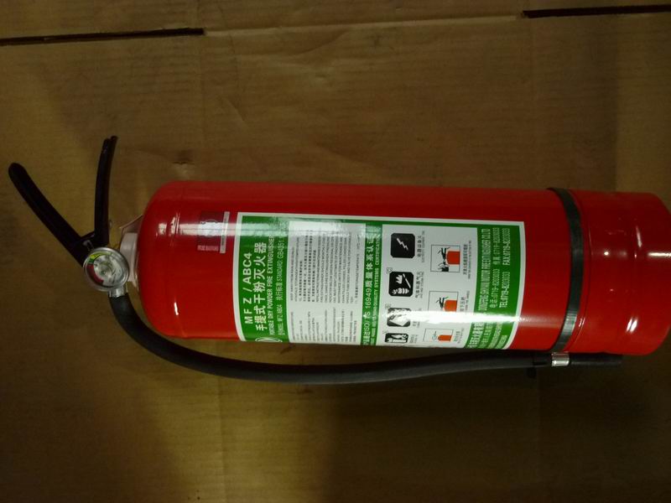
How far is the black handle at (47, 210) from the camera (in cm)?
53.7
